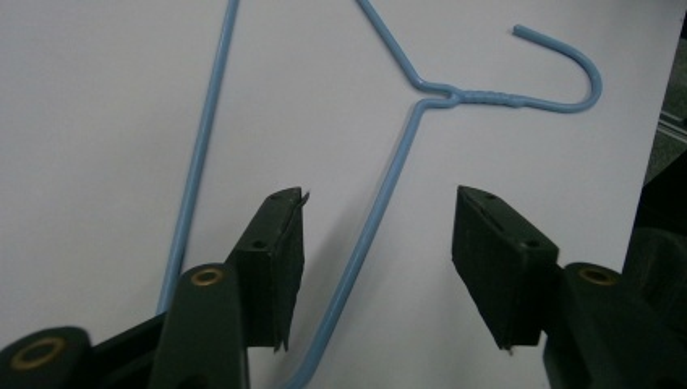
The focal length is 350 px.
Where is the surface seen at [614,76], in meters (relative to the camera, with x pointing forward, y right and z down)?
(0.186, 0.145, -0.063)

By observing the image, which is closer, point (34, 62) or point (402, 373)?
point (402, 373)

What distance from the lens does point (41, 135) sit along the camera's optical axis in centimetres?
14.5

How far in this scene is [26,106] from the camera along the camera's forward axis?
15.1 cm

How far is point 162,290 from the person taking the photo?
12.1cm

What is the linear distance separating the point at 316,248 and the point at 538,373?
88 mm

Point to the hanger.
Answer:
[388,190]

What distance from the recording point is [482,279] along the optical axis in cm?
8.4

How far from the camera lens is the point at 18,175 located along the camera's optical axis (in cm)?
13.7

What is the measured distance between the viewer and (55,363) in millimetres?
46

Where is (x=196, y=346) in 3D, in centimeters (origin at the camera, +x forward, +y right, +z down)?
(4.8, -2.0, 2.1)

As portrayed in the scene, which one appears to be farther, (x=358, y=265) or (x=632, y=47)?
(x=632, y=47)

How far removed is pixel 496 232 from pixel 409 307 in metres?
0.06

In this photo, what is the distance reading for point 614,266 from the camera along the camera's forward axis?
0.460 ft

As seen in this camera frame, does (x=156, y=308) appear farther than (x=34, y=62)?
No

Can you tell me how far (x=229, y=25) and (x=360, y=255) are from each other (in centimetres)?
13.7

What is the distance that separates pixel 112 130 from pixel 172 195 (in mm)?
43

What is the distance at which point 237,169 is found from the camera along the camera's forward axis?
0.477 ft
